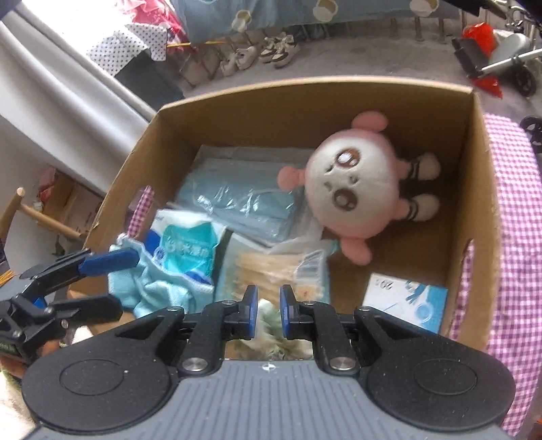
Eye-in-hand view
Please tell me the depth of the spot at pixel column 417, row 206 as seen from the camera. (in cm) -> Approx. 20.1 centimetres
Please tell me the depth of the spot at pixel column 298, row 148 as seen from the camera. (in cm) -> Approx. 28.7 centimetres
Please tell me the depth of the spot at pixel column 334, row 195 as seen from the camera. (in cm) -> Approx. 19.7 centimetres
